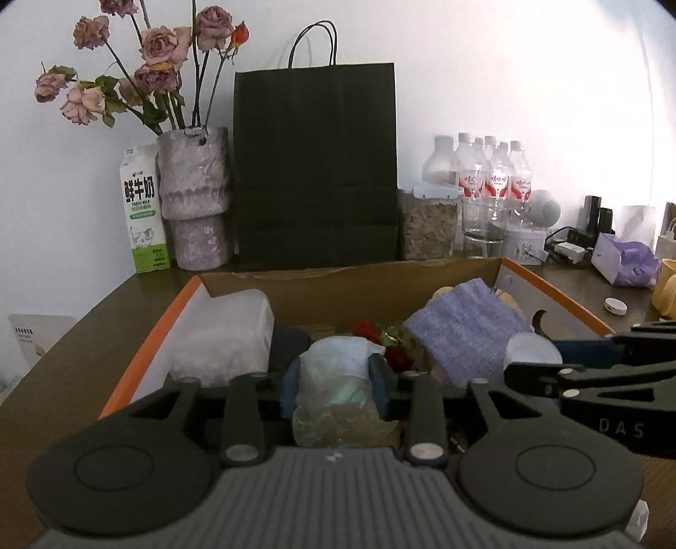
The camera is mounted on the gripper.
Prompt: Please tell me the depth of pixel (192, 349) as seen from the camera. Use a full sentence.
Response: Measured from the camera, pixel (192, 349) is 196 millimeters away.

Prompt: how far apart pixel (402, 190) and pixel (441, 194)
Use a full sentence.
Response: The real-world distance between pixel (402, 190) and pixel (441, 194) is approximately 65 millimeters.

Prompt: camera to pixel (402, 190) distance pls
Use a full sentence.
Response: Relative to the camera, pixel (402, 190) sits at a depth of 480 millimeters.

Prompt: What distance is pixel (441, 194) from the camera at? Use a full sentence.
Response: Along the camera's viewing axis, pixel (441, 194) is 479 millimeters out.

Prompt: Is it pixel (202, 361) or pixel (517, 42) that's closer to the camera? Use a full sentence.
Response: Of the two, pixel (202, 361) and pixel (517, 42), the one nearest the camera is pixel (202, 361).

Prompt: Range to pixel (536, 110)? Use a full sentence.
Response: The depth of pixel (536, 110) is 516 millimeters.

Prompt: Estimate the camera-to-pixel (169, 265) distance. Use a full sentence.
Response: In camera coordinates, pixel (169, 265) has a depth of 530 millimeters.

